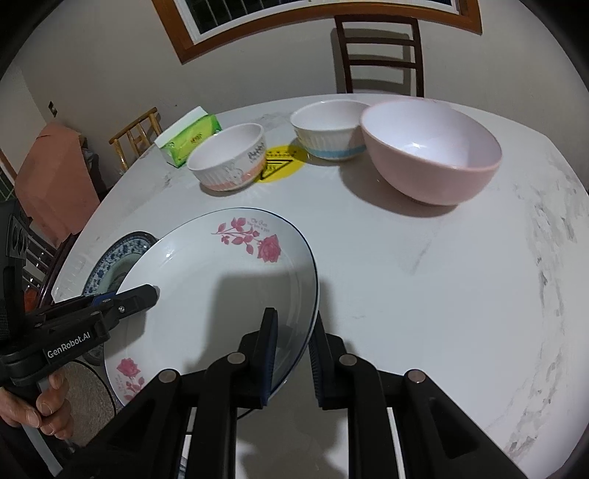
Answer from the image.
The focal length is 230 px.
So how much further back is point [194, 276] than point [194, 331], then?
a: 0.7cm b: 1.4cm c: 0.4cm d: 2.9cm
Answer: d
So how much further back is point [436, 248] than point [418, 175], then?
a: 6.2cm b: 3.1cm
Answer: b
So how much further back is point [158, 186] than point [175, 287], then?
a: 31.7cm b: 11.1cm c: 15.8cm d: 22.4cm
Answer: d
